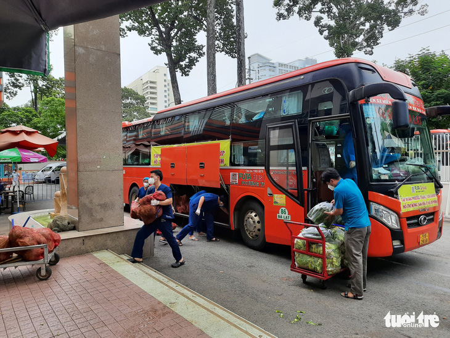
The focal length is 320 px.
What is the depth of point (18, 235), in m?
4.578
